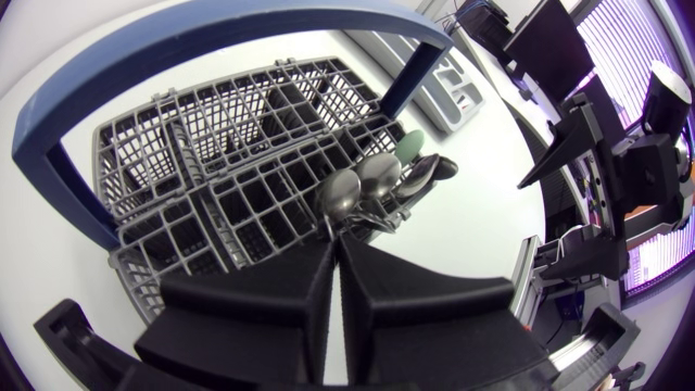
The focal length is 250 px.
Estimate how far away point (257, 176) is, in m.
0.131
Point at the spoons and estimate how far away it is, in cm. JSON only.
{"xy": [354, 186], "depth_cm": 12.0}
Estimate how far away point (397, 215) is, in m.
0.156
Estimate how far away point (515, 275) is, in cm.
34.8
